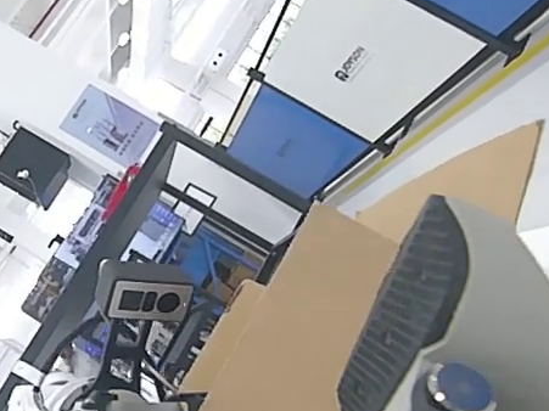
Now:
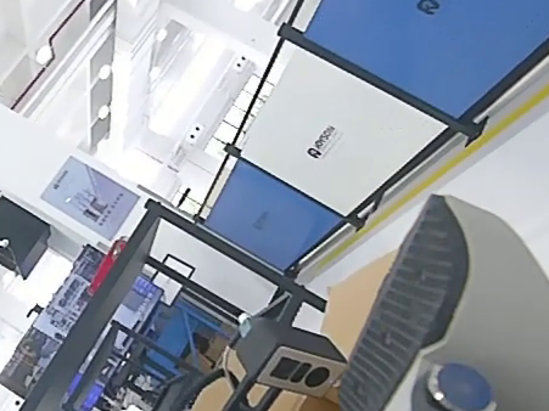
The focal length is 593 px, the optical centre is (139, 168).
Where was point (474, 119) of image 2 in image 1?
[514, 37]
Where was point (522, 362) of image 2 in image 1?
on the gripper
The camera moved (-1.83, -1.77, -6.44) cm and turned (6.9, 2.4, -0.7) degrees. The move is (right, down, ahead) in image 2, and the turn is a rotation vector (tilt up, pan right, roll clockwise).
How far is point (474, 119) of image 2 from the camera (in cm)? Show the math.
In image 1: (514, 37)
Lens distortion: too large to triangulate
Depth by eye ≈ 303.8 cm
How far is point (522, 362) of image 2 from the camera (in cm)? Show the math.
In image 1: it moves with the camera, so can't triangulate
Depth by eye ≈ 7.7 cm
